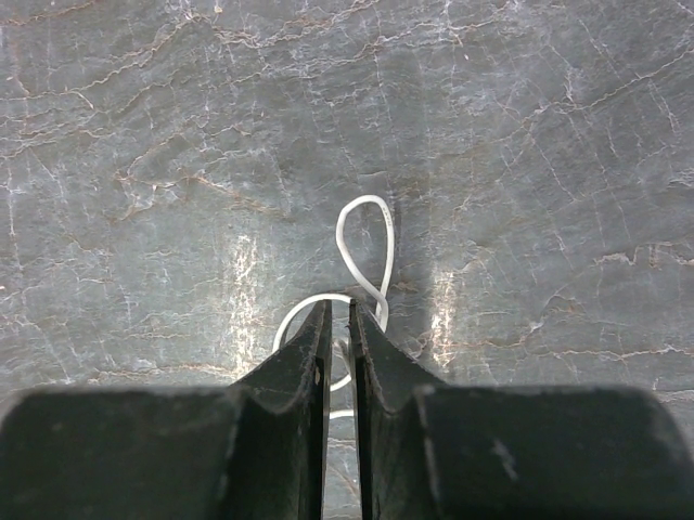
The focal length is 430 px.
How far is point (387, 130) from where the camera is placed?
18.2 centimetres

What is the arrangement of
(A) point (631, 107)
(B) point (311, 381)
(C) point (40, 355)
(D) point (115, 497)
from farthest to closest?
(C) point (40, 355) → (A) point (631, 107) → (B) point (311, 381) → (D) point (115, 497)

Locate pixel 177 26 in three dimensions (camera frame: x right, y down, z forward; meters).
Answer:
(-0.076, -0.106, 0.190)

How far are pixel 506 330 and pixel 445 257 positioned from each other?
0.041 m

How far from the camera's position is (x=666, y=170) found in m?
0.170

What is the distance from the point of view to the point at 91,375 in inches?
8.03

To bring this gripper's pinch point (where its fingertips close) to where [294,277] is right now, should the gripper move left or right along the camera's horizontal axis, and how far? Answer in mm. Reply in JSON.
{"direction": "left", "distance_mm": 20}

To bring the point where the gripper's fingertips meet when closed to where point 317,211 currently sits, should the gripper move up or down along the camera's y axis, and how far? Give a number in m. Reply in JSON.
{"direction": "up", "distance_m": 0.040}

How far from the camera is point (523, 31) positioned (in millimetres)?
174

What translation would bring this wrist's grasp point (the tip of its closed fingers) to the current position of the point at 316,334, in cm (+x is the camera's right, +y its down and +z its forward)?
(-0.5, 0.1, -3.8)

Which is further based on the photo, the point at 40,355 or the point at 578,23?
the point at 40,355

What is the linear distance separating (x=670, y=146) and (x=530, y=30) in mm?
74

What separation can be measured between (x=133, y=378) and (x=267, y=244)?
0.304 feet

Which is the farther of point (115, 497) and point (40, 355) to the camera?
point (40, 355)

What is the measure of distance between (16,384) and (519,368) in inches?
9.48

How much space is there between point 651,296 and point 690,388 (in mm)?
41

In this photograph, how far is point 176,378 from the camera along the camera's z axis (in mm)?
199

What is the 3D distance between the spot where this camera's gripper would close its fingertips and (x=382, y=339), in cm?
4.4

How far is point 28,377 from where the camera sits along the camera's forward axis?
0.682 feet

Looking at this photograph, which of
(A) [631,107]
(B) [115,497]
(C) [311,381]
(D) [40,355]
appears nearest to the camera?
(B) [115,497]

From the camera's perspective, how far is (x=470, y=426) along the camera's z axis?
33 millimetres

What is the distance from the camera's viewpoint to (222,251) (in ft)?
0.634

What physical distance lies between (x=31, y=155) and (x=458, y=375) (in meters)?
0.224

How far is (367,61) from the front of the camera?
7.15 inches

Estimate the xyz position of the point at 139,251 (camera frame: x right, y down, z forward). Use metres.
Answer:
(-0.097, -0.004, 0.198)

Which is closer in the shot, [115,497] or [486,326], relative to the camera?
[115,497]

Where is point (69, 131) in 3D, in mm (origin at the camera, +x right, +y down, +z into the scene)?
(-131, -61, 199)
